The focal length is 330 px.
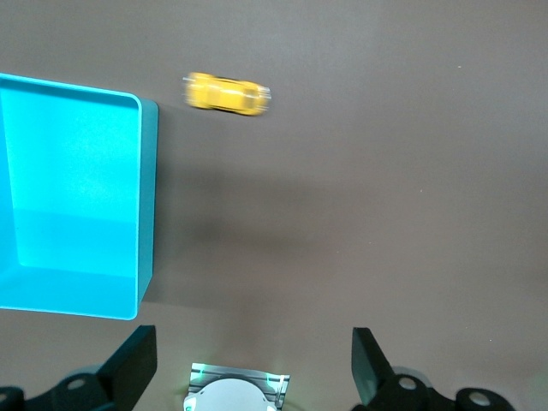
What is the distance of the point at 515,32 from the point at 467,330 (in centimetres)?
52.5

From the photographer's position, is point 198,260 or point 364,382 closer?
point 364,382

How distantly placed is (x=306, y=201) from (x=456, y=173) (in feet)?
0.826

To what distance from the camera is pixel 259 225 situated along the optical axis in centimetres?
55.8

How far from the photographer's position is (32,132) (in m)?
0.491

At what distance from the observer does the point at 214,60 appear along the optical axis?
47.4 cm

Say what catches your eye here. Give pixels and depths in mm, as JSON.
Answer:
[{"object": "car", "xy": [227, 93], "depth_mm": 486}]

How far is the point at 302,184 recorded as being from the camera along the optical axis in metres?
0.539

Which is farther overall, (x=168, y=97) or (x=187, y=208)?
(x=187, y=208)

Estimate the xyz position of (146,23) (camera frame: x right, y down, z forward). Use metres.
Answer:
(-0.180, -0.257, 0.455)

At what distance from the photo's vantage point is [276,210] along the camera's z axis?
551 millimetres

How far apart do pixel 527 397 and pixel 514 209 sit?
1.482 feet

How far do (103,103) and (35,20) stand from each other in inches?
5.09

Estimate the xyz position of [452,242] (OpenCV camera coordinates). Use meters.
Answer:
(0.312, 0.059, 0.585)

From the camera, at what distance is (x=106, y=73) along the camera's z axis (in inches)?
18.62

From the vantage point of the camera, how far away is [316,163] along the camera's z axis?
1.735 feet

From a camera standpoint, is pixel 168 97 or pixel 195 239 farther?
pixel 195 239

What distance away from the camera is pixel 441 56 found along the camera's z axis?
0.486m
